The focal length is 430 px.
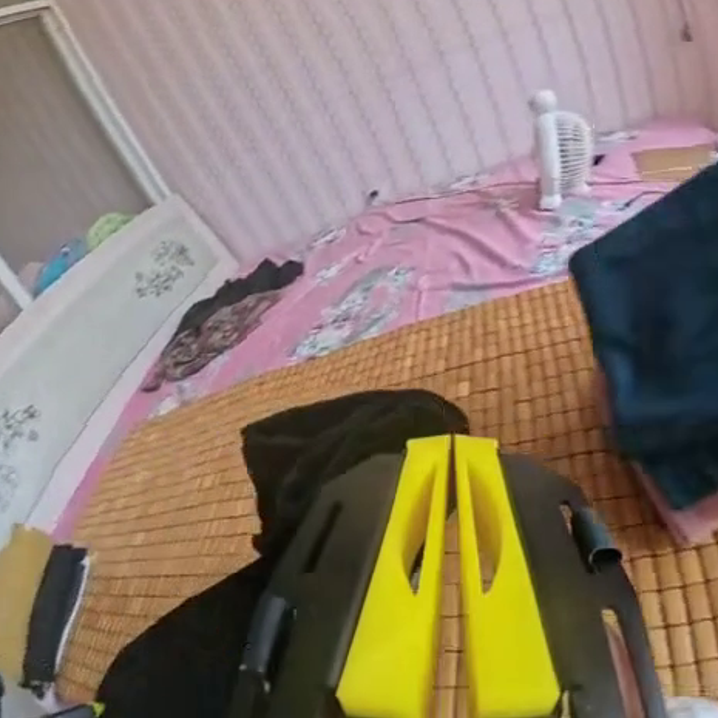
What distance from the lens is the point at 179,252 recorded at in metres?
2.059

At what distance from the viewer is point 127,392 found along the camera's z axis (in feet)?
5.318

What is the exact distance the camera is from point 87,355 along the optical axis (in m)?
1.524

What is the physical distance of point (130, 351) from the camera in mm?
1701

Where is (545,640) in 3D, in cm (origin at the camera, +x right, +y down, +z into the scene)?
(2.8, 4.4, 5.4)

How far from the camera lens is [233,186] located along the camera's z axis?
2076 millimetres

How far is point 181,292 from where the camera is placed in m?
2.006

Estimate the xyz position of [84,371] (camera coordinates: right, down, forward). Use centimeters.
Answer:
(-103.6, 0.6, 149.4)

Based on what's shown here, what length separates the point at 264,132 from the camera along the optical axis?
1.886 meters

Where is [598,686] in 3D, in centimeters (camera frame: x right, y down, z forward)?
(3.4, 4.8, 4.5)

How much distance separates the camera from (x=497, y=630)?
0.189ft

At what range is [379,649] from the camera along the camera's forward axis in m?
0.058
